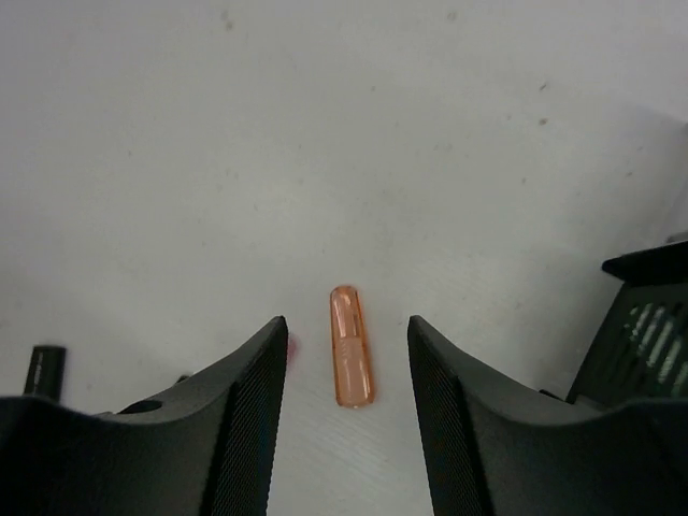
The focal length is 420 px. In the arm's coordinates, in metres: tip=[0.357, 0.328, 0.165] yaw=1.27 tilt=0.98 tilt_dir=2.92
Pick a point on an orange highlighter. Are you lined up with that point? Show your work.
Orange highlighter: at (355, 386)
Where the gripper would land if it went straight down: (377, 311)
Offset right in the image ≈ -0.015 m
Offset up in the image ≈ -0.051 m
Image right, in the arm's axes = (cos(yaw), sin(yaw)) = (cos(1.27), sin(1.27)) = (0.296, 0.955)
Image up, in the arm's axes = (-sin(yaw), cos(yaw)) = (-0.955, 0.296)
Move = offset right · image right + offset up · image up = -0.015 · (0.296, 0.955) + (-0.051) · (-0.955, 0.296) = (0.044, -0.029) m
Target = tip + move = (0.357, 0.328) + (0.044, -0.029) = (0.401, 0.299) m
Distance to move = √(0.044² + (-0.029)²) = 0.053 m
Lined up (within 0.02 m)? 0.053 ≥ 0.02, so no
